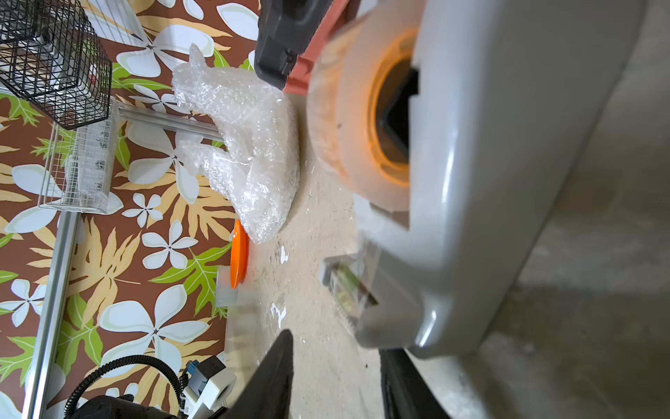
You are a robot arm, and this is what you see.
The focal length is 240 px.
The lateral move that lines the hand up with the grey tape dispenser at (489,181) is 3.7cm to the right.
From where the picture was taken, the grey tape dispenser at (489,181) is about 5.5cm away.
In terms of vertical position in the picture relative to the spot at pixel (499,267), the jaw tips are further down.
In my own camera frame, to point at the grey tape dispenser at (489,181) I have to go up.
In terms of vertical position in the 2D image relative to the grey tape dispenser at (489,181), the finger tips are further down.
